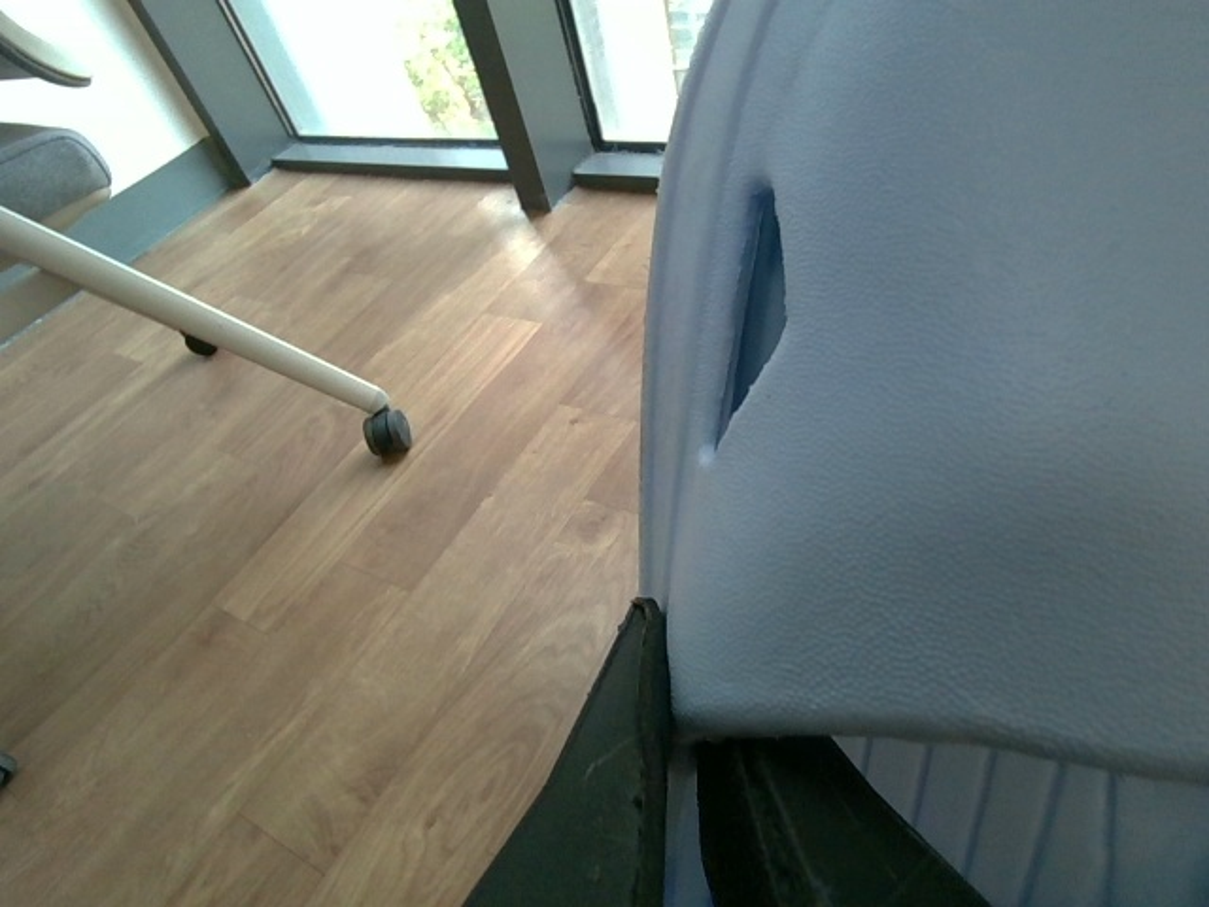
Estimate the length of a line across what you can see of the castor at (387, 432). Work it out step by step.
Real size ≈ 5.9 cm
Edge pixels: (380, 411), (395, 455)
Size in the image = √((395 − 380)² + (455 − 411)²) = 46 px
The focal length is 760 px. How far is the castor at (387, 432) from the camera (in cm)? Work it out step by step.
Distance = focal length × real size / size in the image = 760 × 5.9 / 46 = 97.5 cm
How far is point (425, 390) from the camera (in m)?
1.041
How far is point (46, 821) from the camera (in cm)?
70.3
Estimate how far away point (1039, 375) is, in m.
0.061
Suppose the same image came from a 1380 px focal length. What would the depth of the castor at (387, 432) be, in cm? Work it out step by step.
Distance = focal length × real size / size in the image = 1380 × 5.9 / 46 = 177.0 cm
